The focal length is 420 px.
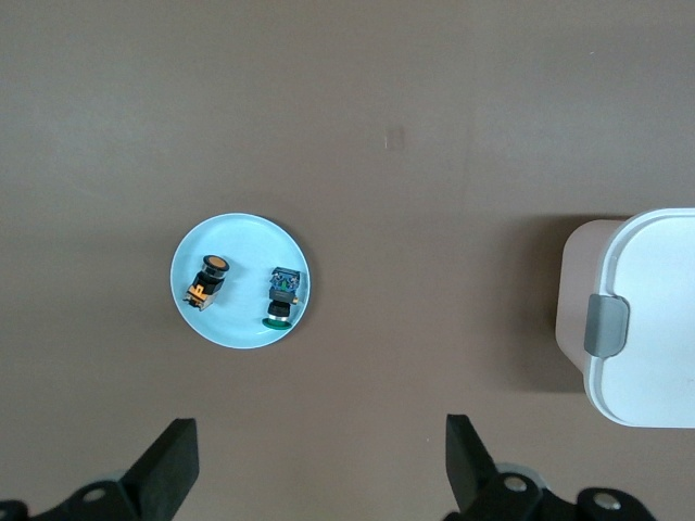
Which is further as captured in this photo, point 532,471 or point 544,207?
point 532,471

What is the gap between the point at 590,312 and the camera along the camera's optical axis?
436mm

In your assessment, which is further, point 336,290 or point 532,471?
point 532,471

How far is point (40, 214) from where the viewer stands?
1.819 ft

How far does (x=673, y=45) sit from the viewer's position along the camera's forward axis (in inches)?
20.07

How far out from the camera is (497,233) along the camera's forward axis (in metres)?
0.559

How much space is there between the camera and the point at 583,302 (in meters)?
0.459

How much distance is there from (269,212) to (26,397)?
1.496 feet

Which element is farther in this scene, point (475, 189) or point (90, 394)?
point (90, 394)

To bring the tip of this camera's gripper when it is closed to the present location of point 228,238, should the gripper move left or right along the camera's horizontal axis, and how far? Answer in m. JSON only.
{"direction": "left", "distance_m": 0.152}

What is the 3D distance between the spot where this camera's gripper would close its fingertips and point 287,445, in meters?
0.513

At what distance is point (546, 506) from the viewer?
0.099 metres

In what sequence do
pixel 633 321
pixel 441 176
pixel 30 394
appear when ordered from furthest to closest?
pixel 30 394, pixel 441 176, pixel 633 321

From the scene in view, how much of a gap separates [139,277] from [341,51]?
0.397m

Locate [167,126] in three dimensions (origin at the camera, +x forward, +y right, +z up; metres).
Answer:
(0.531, -0.232, 0.176)

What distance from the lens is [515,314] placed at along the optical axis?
0.582m

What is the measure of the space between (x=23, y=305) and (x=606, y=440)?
2.835 feet

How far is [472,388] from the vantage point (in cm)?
60.6

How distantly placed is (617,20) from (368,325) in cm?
48.9

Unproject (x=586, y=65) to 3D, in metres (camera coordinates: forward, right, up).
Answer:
(0.515, 0.291, 0.247)

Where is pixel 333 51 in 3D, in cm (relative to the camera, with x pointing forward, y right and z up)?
(51.2, -2.1, 26.2)

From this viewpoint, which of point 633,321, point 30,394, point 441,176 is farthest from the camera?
point 30,394

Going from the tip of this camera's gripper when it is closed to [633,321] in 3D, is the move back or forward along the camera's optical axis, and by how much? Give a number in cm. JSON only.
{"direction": "forward", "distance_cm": 26.0}

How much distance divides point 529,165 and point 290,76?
0.323 meters

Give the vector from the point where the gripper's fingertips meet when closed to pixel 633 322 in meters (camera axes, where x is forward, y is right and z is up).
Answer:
(0.260, 0.298, 0.004)

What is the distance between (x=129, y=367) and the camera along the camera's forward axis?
0.600 metres

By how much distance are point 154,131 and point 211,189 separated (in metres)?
0.099
